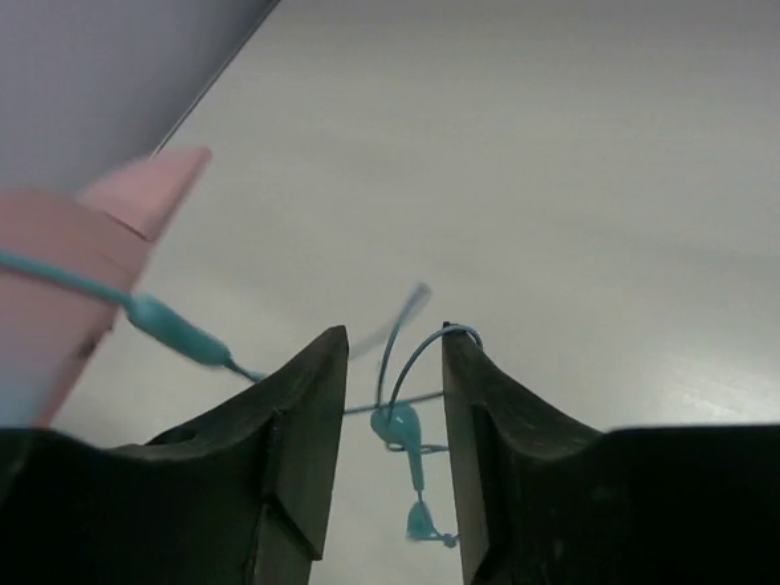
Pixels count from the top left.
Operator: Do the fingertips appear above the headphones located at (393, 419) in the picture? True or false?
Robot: true
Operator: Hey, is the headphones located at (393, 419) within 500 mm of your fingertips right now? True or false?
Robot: true
